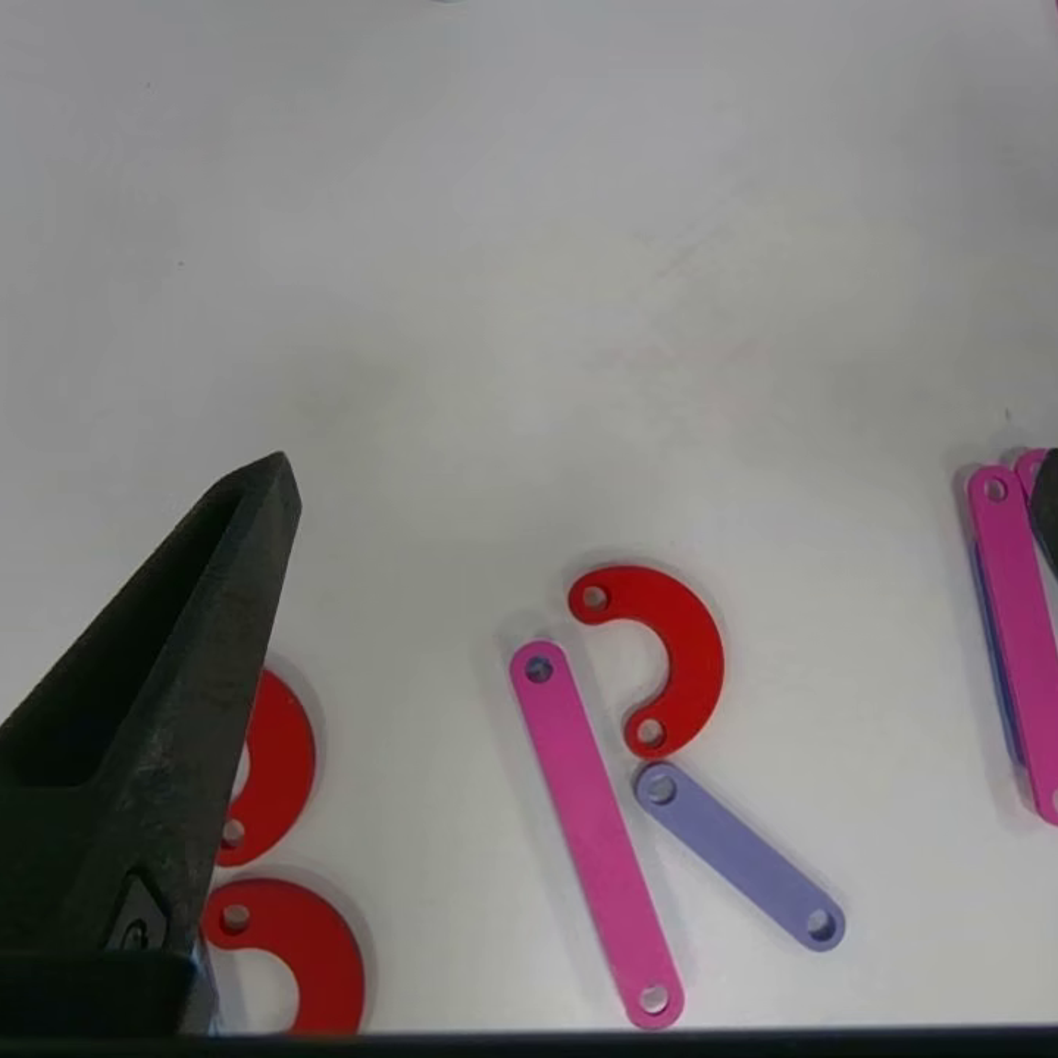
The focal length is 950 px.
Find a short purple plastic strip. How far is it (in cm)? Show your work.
Pixel: (670, 795)
Edge pixels: (641, 770), (839, 941)
Span in the image = √((839 − 641)² + (941 − 770)²) = 262 px
Real span ≈ 9.0 cm
Distance = focal length × real span / span in the image = 950 × 9.0 / 262 = 32.6 cm
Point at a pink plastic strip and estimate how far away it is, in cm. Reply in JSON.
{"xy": [604, 861], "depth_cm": 31.3}
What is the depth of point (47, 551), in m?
0.324
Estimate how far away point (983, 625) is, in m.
0.350
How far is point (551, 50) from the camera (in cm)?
37.6
